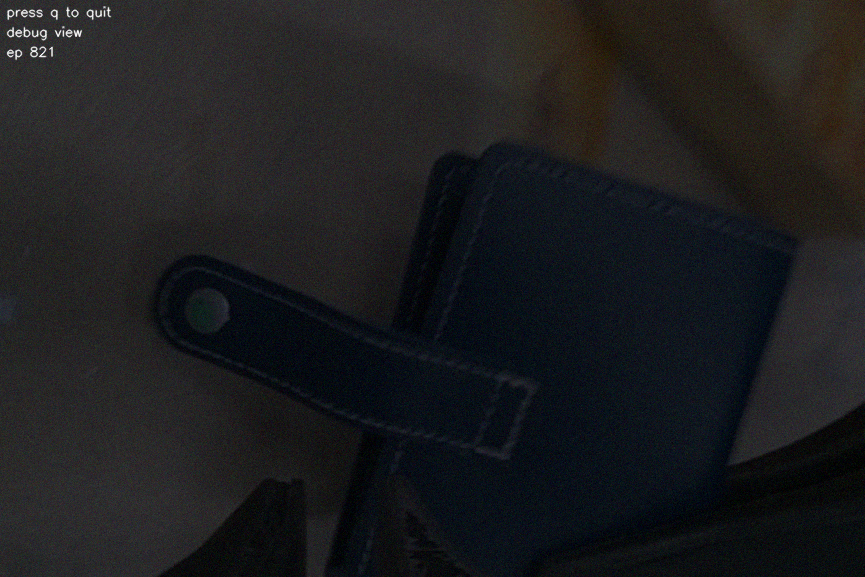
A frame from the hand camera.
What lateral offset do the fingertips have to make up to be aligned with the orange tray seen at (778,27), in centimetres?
15.2 cm to the right

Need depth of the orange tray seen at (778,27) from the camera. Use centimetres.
31.5 cm

